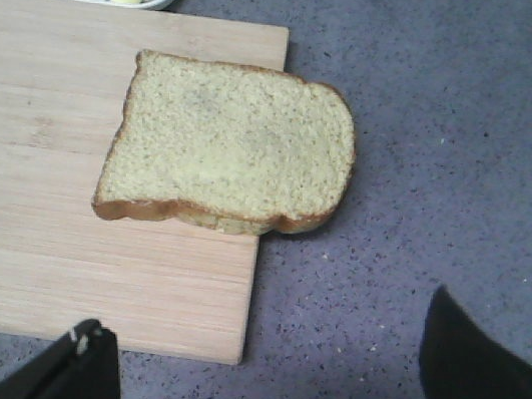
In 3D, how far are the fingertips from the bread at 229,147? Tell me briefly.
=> The gap from the gripper tips to the bread at 229,147 is around 18.8 cm.
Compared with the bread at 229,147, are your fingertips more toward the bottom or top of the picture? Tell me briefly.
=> The fingertips are nearer the bottom of the picture than the bread at 229,147.
